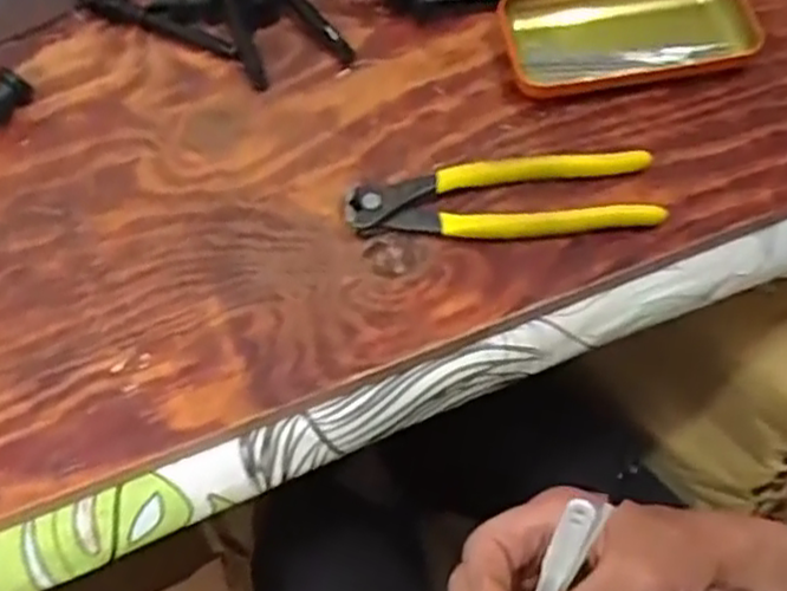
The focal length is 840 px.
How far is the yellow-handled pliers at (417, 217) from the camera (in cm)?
44.0
